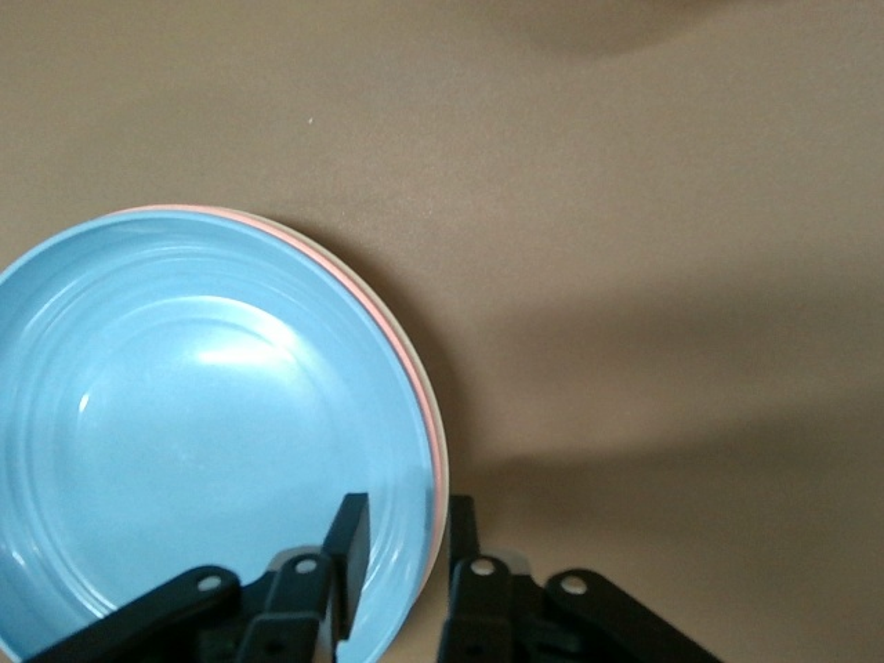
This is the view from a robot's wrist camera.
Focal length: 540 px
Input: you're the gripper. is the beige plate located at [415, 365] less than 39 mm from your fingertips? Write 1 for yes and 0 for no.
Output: 0
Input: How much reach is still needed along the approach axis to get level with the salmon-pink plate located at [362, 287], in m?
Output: 0.027 m.
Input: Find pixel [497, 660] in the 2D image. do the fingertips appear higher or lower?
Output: Higher.
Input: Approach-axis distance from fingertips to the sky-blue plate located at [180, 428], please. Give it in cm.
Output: 6.0 cm.
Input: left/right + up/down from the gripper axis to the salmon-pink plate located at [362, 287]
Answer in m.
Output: 0.017 m to the left, then 0.073 m up.
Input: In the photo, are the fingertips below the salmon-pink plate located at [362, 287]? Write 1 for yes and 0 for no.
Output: 1.
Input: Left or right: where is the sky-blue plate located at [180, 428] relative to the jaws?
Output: Left.
